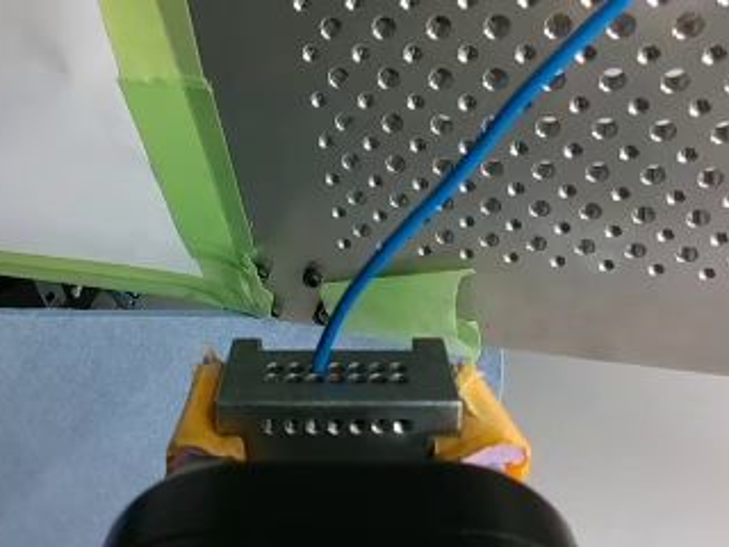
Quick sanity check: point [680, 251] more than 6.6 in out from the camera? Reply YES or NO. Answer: YES
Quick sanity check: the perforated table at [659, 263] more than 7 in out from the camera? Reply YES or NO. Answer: YES
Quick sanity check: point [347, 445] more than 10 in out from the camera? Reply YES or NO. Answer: NO
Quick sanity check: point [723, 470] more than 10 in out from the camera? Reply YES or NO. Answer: YES
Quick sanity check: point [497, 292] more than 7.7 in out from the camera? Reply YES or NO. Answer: YES
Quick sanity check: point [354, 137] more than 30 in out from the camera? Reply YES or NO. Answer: NO
